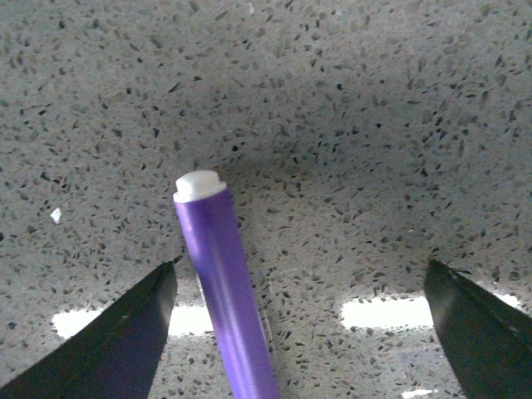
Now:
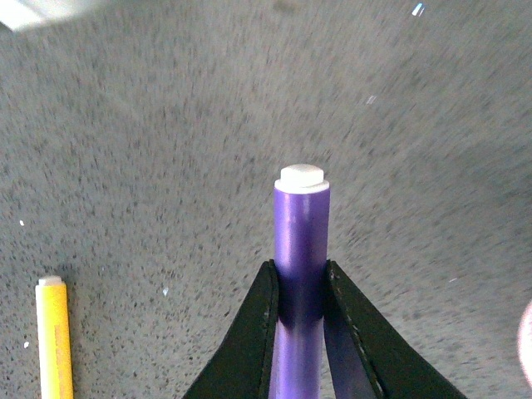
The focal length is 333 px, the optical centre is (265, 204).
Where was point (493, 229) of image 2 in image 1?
out of view
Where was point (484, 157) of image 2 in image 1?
out of view
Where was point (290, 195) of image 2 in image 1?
moved
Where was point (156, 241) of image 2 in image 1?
[17, 116]
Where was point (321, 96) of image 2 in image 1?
out of view
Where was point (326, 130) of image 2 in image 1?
out of view
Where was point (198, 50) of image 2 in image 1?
out of view
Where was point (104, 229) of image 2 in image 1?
out of view
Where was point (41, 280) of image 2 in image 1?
out of view
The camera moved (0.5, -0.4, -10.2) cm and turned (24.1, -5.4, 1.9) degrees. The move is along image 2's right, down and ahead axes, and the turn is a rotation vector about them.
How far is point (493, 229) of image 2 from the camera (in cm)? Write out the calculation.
Match in image 1: out of view, so can't triangulate
Estimated depth ~ 18.0 cm
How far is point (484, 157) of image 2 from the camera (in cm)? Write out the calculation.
Match in image 1: out of view, so can't triangulate
Estimated depth ~ 18.8 cm
